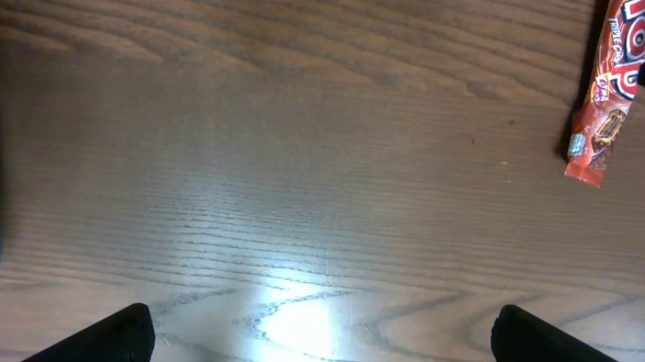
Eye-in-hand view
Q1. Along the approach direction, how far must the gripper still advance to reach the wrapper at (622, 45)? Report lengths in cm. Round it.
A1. approximately 24 cm

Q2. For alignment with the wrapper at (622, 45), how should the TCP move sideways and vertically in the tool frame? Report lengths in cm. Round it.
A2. right by 24 cm, then up by 6 cm

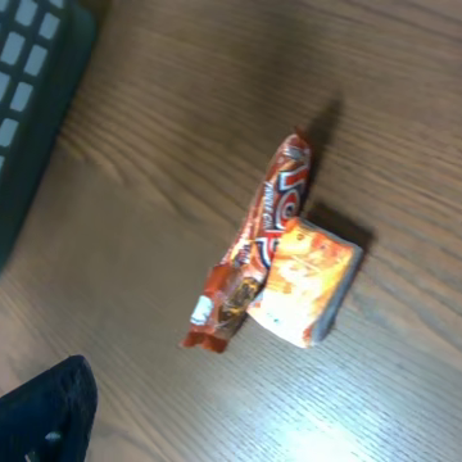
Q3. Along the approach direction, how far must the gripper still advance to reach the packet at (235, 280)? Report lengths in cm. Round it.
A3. approximately 18 cm

